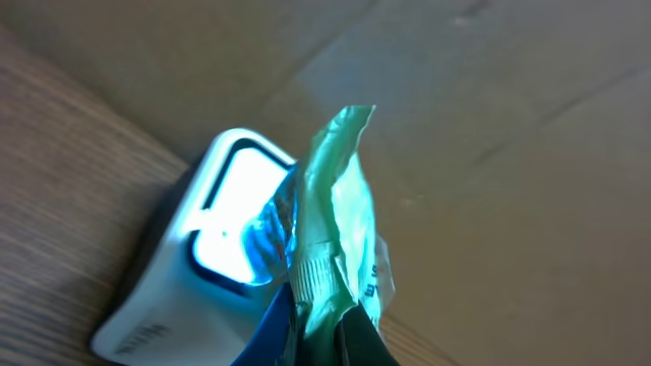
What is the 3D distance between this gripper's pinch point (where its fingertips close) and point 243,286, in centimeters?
8.5

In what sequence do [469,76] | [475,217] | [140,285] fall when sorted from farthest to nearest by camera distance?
1. [475,217]
2. [469,76]
3. [140,285]

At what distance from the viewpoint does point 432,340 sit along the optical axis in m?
0.404

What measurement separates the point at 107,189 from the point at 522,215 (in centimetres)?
32.2

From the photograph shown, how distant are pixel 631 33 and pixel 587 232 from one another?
17.1 cm

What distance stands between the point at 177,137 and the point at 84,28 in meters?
0.094

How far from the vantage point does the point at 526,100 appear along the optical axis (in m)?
0.230

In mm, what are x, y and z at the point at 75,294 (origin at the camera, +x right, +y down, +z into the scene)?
(-123, 57, 163)

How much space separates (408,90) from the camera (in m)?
0.233

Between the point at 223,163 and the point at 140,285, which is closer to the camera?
the point at 140,285

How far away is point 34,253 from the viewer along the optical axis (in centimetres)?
15.8

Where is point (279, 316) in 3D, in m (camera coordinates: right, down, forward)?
(-0.009, 0.030, 0.072)

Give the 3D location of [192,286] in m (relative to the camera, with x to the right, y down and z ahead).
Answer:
(-0.059, 0.048, 0.149)

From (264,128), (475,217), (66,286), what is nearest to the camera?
(66,286)

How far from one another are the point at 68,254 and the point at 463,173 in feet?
0.883

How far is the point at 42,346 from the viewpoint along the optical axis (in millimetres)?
143

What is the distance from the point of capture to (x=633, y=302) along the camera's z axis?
1.112 feet

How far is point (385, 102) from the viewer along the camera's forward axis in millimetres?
239

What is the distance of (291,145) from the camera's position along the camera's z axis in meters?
0.265

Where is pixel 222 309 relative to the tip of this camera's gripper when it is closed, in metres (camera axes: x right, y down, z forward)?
(-0.048, 0.026, 0.062)

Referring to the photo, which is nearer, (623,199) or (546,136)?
(546,136)

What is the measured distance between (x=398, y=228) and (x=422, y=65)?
0.148 meters

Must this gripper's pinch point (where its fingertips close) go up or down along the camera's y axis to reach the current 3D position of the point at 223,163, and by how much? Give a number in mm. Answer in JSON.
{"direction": "up", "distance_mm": 44}

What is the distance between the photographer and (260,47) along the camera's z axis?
22.4 centimetres

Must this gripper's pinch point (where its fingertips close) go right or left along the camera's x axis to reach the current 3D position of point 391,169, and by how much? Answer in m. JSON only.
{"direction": "right", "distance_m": 0.056}

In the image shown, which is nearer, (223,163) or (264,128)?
(223,163)

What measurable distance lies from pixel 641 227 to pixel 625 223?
1.5cm
